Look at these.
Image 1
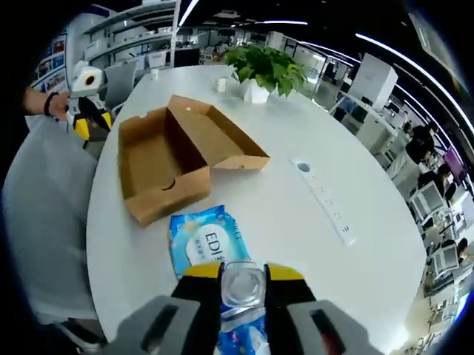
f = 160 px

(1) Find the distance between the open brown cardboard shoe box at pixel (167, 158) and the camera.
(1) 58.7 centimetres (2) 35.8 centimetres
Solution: (2)
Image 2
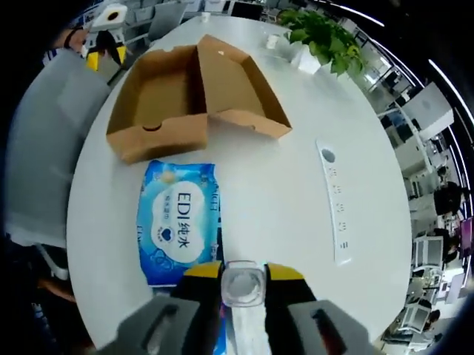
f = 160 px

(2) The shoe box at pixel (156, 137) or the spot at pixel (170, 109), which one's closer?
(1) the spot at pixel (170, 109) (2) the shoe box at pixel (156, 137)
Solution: (2)
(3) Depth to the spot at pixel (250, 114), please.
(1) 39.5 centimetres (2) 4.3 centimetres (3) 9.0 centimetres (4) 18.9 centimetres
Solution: (4)
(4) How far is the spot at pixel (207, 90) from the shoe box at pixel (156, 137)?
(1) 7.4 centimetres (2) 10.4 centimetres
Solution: (2)
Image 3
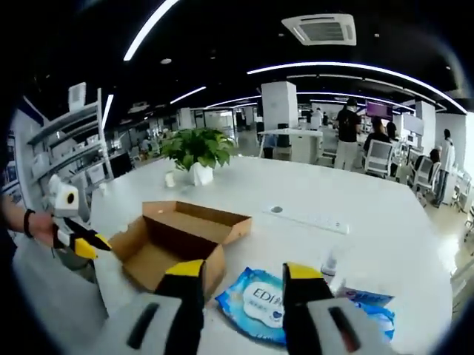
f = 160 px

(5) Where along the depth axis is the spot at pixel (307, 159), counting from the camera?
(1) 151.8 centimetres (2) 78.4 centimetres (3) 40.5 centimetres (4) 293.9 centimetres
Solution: (4)
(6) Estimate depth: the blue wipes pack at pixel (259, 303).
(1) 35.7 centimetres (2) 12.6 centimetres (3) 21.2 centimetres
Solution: (3)
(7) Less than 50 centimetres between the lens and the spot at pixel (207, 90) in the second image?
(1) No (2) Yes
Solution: (2)
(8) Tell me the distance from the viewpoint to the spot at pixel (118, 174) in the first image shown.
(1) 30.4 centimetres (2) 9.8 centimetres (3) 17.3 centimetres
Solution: (1)
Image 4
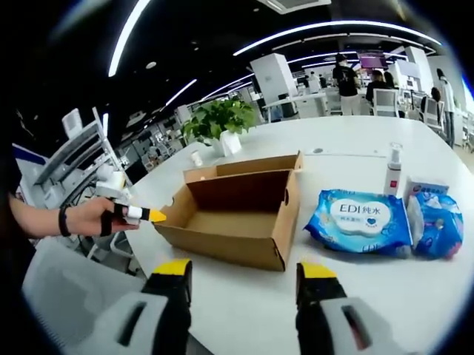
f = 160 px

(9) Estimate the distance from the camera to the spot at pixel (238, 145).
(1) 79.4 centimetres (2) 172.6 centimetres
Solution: (1)
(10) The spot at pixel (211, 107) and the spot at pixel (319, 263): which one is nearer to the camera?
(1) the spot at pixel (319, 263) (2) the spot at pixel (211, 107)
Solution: (1)
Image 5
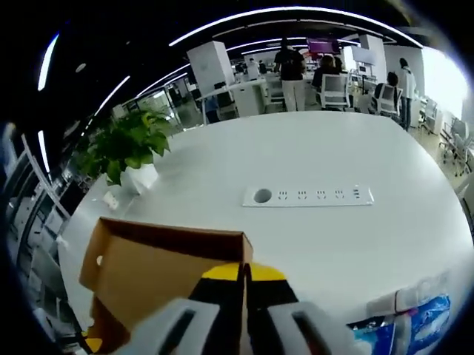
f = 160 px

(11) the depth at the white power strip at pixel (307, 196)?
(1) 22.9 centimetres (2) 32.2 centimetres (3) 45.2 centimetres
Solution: (2)
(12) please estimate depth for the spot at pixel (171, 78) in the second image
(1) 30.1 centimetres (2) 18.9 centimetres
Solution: (1)
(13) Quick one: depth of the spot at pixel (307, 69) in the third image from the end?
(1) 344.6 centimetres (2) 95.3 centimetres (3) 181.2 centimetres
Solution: (1)
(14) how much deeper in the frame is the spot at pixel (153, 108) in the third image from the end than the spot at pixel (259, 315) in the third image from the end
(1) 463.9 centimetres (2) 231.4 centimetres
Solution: (1)
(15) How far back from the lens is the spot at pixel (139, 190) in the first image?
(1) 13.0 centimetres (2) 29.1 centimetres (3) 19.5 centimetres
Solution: (2)
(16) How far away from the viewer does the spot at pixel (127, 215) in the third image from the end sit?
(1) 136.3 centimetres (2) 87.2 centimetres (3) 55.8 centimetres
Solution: (3)
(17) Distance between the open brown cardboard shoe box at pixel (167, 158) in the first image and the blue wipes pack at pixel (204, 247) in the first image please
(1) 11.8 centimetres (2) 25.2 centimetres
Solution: (2)
